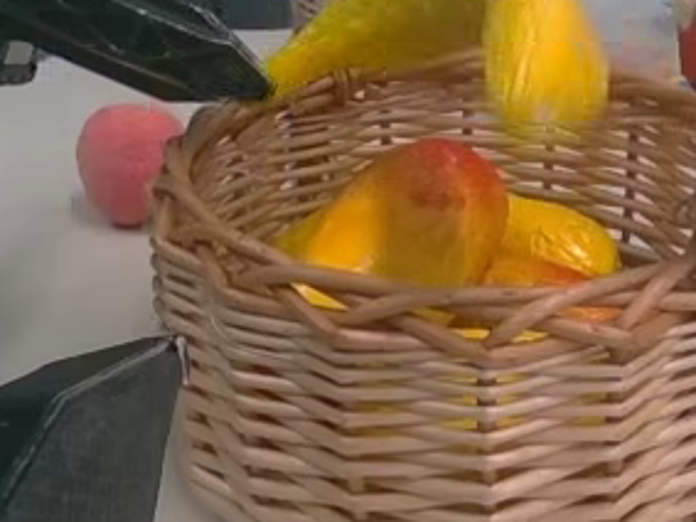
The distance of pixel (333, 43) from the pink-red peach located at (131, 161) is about seven inches.
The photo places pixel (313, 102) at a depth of fourteen inches.
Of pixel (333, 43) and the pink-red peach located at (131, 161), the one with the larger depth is the pink-red peach located at (131, 161).
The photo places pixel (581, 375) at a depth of eight inches.
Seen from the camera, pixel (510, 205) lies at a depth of fifteen inches.
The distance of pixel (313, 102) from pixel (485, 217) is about three inches.
